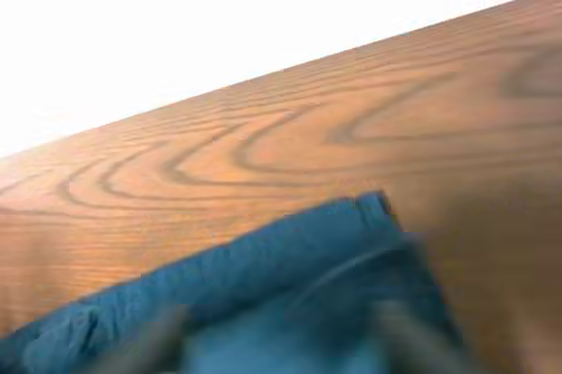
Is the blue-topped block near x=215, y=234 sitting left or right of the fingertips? Blue-topped block not found.
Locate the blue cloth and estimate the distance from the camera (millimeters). x=260, y=291, 281 mm
